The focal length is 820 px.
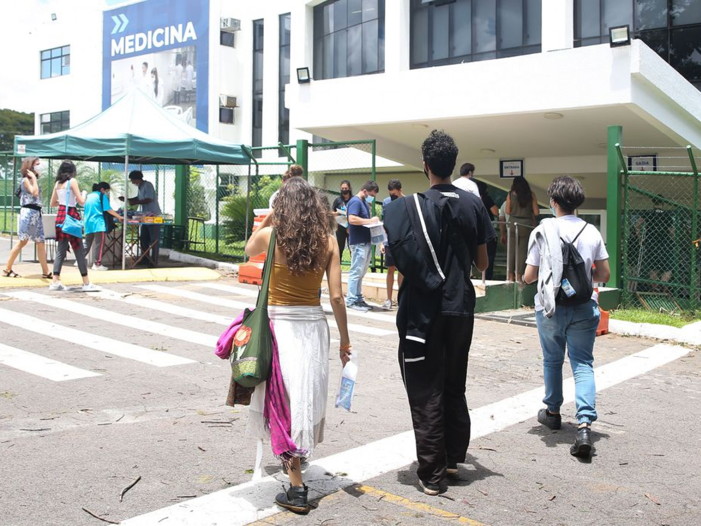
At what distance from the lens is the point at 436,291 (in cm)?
478

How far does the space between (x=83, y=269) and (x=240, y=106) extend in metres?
30.8

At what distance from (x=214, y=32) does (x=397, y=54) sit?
18743 mm

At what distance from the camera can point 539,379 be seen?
7934mm

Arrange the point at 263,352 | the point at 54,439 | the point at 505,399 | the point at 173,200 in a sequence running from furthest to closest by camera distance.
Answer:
the point at 173,200 > the point at 505,399 > the point at 54,439 > the point at 263,352

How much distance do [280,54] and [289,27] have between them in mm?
1374

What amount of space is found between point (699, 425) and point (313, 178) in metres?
28.1

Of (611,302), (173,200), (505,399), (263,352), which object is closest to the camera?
(263,352)

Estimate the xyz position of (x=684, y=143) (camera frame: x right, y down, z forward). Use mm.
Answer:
(6347, -2280, 15795)

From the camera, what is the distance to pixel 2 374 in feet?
23.6

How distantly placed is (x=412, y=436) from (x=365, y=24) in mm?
26515

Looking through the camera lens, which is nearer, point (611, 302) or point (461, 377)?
point (461, 377)

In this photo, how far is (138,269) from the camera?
1567cm

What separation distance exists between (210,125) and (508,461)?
37394mm

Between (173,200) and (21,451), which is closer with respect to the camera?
(21,451)

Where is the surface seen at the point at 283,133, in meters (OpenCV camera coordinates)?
(-3.22, -6.19, 39.13)

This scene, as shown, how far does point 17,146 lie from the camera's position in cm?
1587

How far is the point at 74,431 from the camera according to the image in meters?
5.62

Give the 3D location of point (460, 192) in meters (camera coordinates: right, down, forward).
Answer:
(0.66, -0.42, 4.93)

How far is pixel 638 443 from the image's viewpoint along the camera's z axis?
5.88m

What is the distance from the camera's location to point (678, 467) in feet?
17.6

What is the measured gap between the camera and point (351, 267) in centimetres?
1220

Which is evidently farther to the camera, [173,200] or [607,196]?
[173,200]
